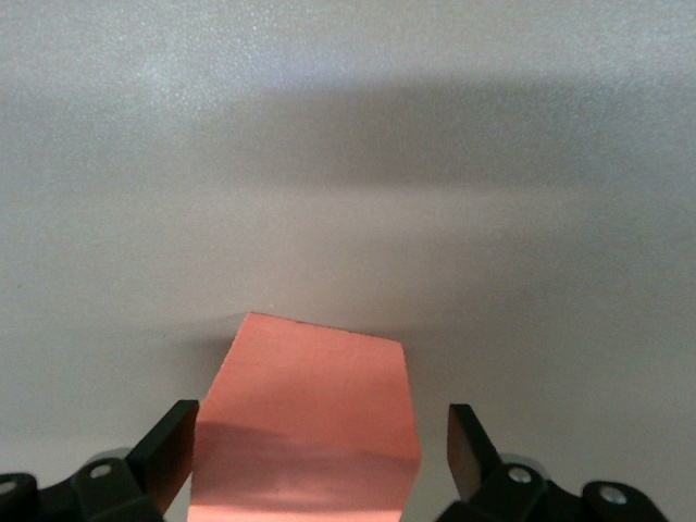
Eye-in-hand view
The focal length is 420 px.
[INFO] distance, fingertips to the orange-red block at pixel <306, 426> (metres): 0.053
